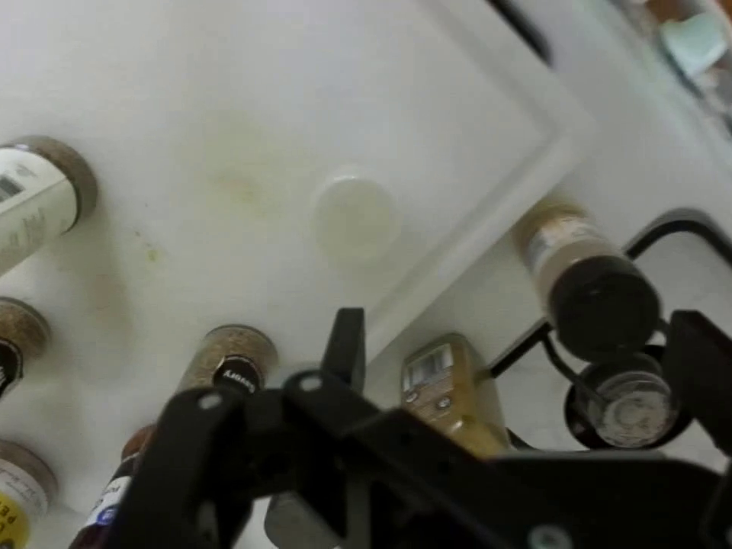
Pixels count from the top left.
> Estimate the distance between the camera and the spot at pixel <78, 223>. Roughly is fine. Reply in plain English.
About 29 centimeters.
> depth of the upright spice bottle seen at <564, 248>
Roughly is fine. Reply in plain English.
I'd estimate 26 centimeters.
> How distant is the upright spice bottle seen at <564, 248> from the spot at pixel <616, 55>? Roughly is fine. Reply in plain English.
Roughly 11 centimeters.
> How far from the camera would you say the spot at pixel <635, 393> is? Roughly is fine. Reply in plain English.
38 centimeters, roughly.
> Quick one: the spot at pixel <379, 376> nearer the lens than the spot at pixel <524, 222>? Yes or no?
no
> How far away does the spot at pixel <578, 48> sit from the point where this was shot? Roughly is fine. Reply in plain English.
About 28 centimeters.
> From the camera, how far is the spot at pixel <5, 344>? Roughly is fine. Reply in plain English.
The camera is 29 centimeters from the spot at pixel <5, 344>.
